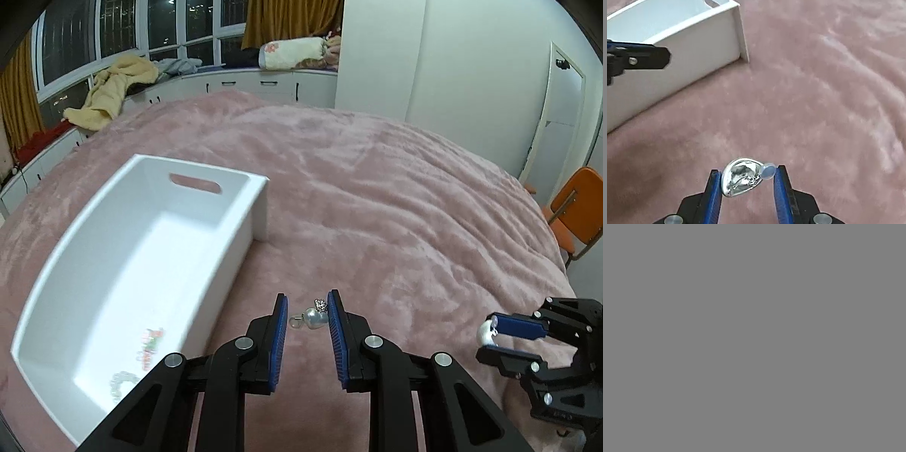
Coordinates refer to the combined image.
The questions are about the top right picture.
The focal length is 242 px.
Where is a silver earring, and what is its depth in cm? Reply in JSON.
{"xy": [741, 177], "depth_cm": 12.2}
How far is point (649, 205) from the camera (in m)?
0.21
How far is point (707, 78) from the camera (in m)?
0.34
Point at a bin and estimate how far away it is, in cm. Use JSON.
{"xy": [696, 50], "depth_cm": 31.2}
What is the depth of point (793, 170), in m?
0.21
